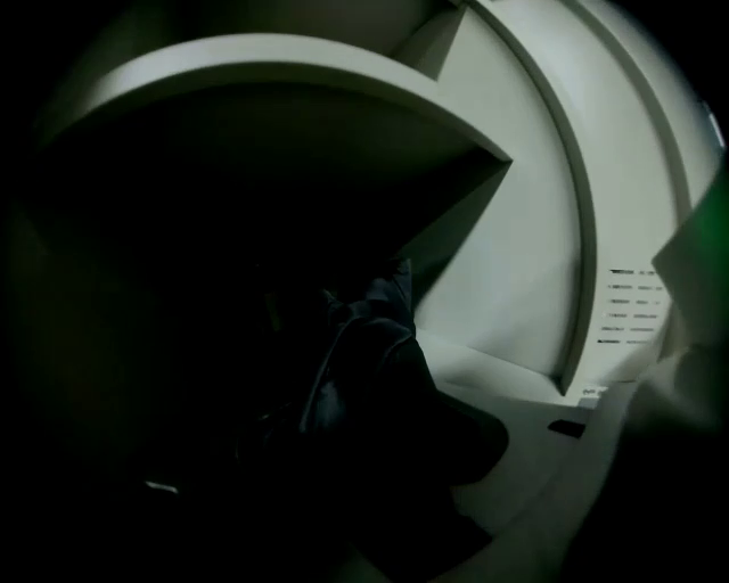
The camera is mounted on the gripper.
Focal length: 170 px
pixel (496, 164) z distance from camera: 10 centimetres.
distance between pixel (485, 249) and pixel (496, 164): 8 centimetres.
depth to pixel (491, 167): 11 centimetres.
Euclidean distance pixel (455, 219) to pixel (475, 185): 4 centimetres.
